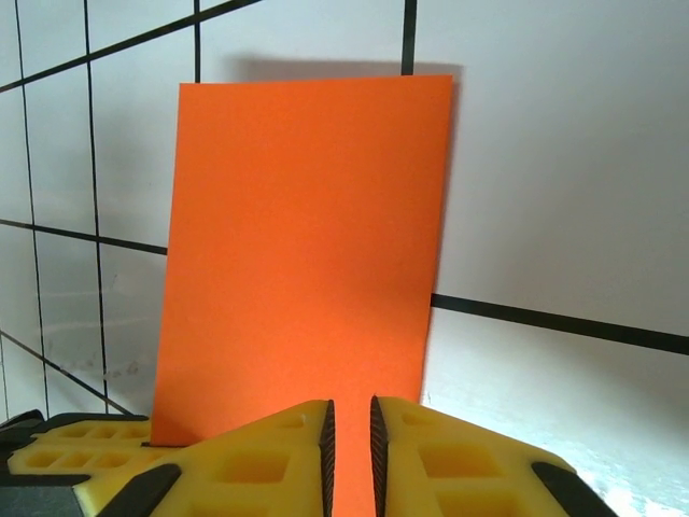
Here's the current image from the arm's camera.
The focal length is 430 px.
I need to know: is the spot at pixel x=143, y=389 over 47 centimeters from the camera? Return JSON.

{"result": false}

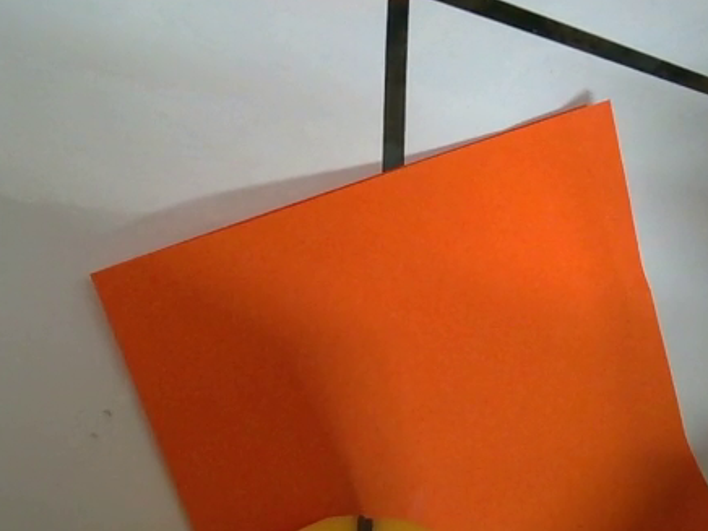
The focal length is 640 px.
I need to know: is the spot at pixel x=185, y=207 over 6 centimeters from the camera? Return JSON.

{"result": true}

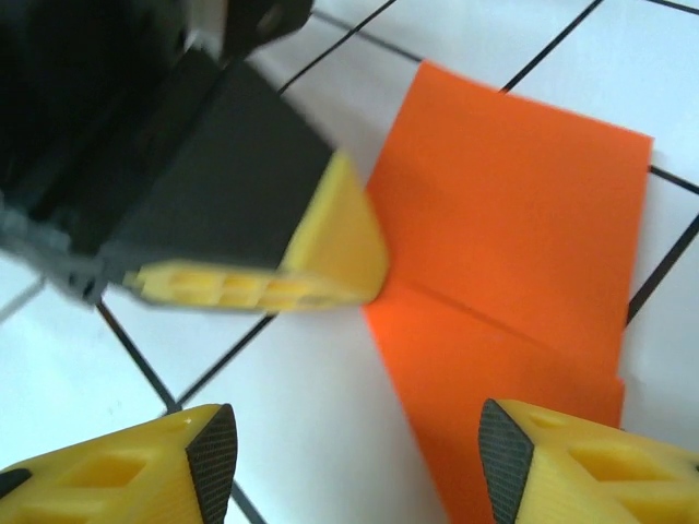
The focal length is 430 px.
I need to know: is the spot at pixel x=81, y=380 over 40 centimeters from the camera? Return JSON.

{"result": false}

